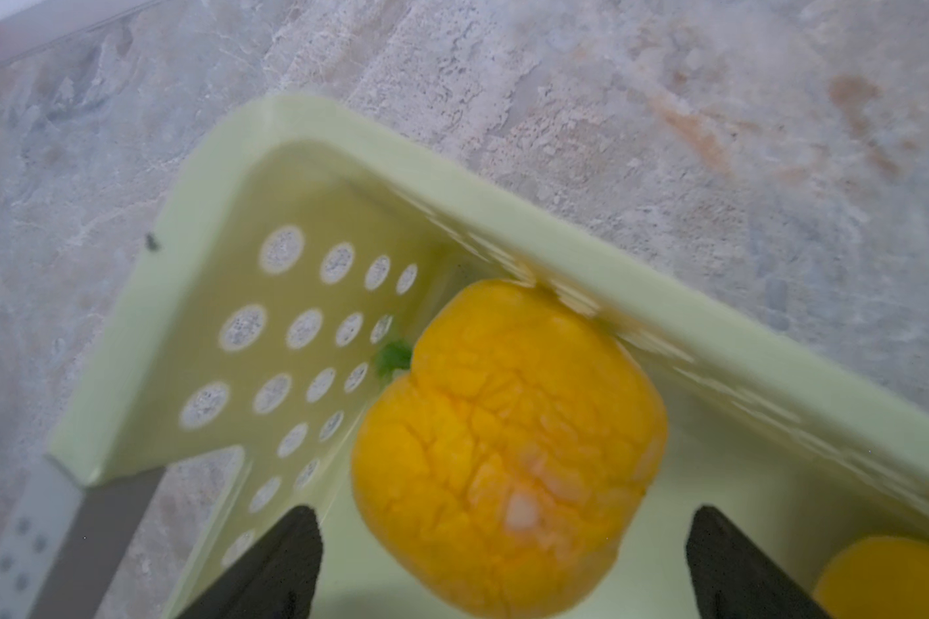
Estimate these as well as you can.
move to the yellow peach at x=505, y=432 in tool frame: Left 0 cm / up 3 cm / back 0 cm.
